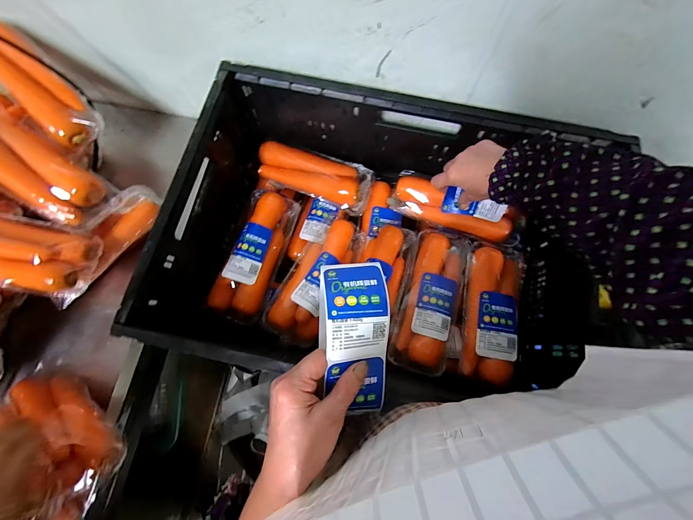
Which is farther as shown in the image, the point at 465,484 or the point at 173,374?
the point at 173,374

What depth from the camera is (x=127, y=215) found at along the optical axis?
0.473m

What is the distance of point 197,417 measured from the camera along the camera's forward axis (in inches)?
29.28

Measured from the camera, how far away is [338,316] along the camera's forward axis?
0.907 feet

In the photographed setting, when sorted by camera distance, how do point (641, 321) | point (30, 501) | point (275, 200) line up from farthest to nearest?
point (275, 200)
point (30, 501)
point (641, 321)

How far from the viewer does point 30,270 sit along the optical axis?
0.423 metres

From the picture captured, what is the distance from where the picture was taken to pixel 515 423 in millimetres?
163

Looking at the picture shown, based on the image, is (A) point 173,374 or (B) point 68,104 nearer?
(B) point 68,104

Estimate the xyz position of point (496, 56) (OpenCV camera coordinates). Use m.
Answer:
(0.182, -0.247, 0.356)

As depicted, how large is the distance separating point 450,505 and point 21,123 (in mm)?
703

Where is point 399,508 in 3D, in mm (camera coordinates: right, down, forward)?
(23, 107, 126)

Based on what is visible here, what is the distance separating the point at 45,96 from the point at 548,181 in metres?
0.705

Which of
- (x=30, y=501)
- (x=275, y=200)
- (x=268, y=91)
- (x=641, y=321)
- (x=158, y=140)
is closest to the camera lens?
(x=641, y=321)

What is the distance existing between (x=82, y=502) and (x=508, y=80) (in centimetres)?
77.9

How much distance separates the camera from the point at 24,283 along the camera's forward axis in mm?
415

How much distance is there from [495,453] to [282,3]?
473 mm

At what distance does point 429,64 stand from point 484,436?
42.1 centimetres

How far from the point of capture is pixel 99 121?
46.5cm

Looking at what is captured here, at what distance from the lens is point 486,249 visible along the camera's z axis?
0.483 m

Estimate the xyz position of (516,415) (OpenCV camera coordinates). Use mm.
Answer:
(104, 94, 179)

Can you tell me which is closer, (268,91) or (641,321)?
(641,321)

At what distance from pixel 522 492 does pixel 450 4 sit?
1.384 ft

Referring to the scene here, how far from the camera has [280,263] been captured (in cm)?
51.9
